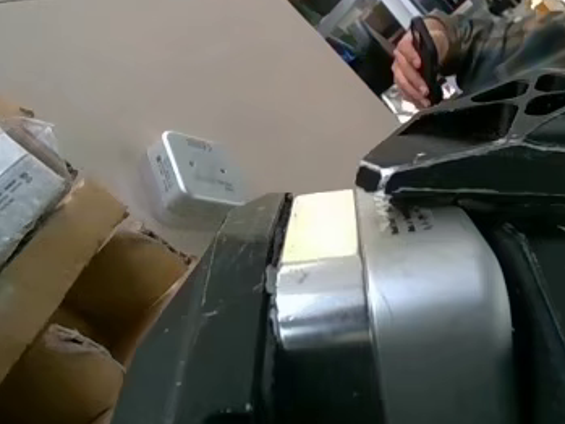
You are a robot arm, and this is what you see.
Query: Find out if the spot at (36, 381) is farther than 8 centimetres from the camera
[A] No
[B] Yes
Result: [B]
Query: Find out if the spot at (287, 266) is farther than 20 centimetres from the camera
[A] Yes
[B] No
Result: [B]
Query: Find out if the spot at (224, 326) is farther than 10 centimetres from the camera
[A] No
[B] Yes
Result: [A]
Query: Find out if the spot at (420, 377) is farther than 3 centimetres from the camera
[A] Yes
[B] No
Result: [A]
